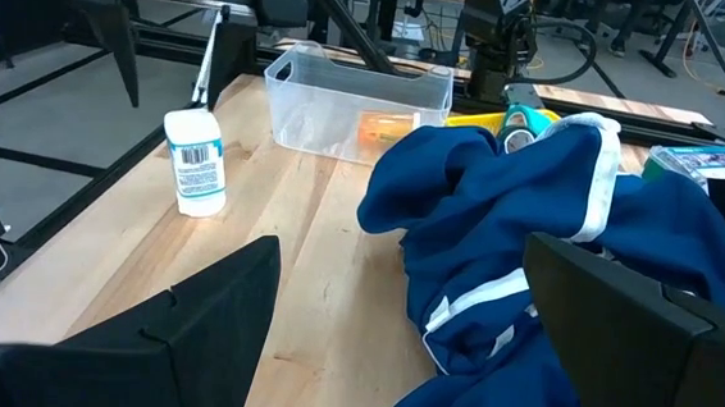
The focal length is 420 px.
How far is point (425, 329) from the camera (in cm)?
22.2
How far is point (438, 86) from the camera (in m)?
0.523
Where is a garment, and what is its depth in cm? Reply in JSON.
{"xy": [470, 196], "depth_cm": 22.1}
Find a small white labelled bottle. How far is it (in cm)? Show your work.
Location: (191, 126)
Edges: (189, 110), (207, 216)
Size in pixels = √((207 − 189)² + (216 − 110)²) = 108 px
Real size ≈ 9.1 cm
Depth = focal length × real size ÷ size in pixels = 420 × 9.1 ÷ 108 = 35.4 cm
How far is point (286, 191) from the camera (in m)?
0.406
